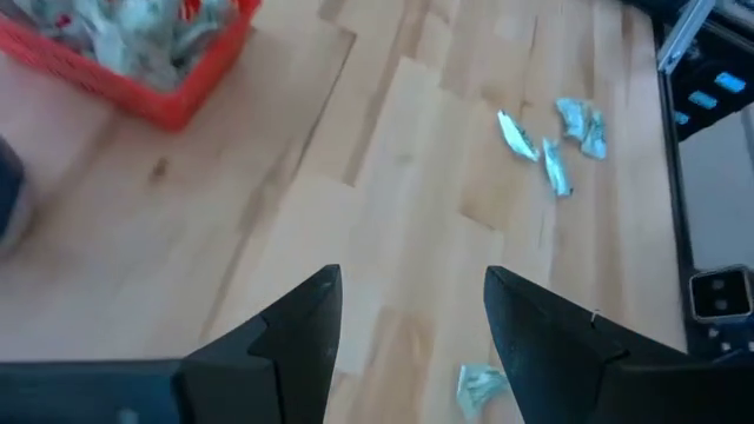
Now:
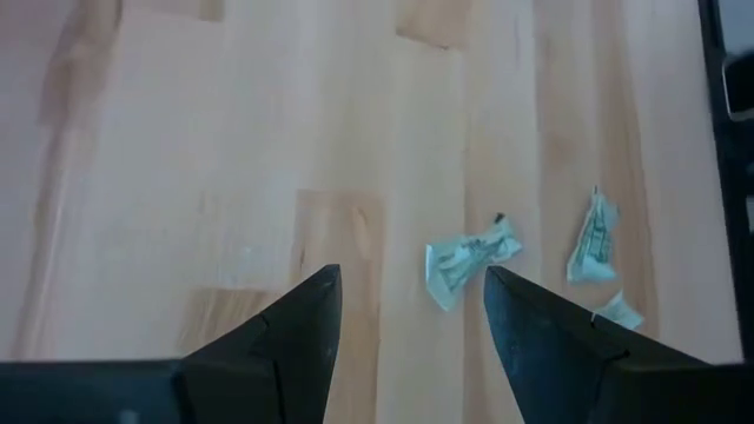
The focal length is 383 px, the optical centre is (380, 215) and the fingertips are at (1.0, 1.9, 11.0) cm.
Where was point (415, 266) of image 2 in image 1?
[450, 380]
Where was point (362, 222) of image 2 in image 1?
[418, 338]
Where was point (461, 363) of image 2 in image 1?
out of view
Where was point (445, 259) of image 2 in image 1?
[472, 380]
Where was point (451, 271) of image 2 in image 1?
[476, 390]
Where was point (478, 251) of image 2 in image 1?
[496, 379]
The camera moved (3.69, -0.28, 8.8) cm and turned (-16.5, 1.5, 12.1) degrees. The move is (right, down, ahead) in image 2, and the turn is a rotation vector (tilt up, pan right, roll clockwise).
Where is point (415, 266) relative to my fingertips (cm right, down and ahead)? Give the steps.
In image 1: (450, 380)
Lens distortion: small
With the camera's turn undone = (450, 380) rotated by (16.5, -1.5, -12.1) degrees = (455, 246)
Disparity in x = 455 - 415 = 40 px
Pixels from centre = 455 - 380 = 75 px
Depth = (focal length * move right - pixels from centre * move ahead) / disparity = (383 * 3.69 - 75 * 8.8) / 40 = (1413.27 - 660) / 40 = 753.27 / 40 = 18.8 cm
Right of the camera = (x - centre x) * depth / focal length = (415 - 380) * 18.8 / 383 = 1.7 cm
Down from the camera = (y - centre y) * depth / focal length = (266 - 215) * 18.8 / 383 = 2.5 cm
From the fingertips = (right, down, depth) - fingertips = (1.7, 2.5, 18.8) - (1.0, 1.9, 11.0) = (0.7, 0.6, 7.8) cm
Between the fingers? no
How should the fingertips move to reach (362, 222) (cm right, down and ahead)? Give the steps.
In image 1: (418, 338)
Lens distortion: small
With the camera's turn undone = (418, 338) rotated by (16.5, -1.5, -12.1) degrees = (419, 215)
Disparity in x = 419 - 362 = 57 px
Pixels from centre = 419 - 380 = 39 px
Depth = (focal length * move right - pixels from centre * move ahead) / disparity = (383 * 3.69 - 39 * 8.8) / 57 = (1413.27 - 343.2) / 57 = 1070.07 / 57 = 18.8 cm
Right of the camera = (x - centre x) * depth / focal length = (362 - 380) * 18.8 / 383 = -0.9 cm
Down from the camera = (y - centre y) * depth / focal length = (222 - 215) * 18.8 / 383 = 0.3 cm
From the fingertips = (right, down, depth) - fingertips = (-0.9, 0.3, 18.8) - (1.0, 1.9, 11.0) = (-1.9, -1.6, 7.8) cm
Between the fingers? no
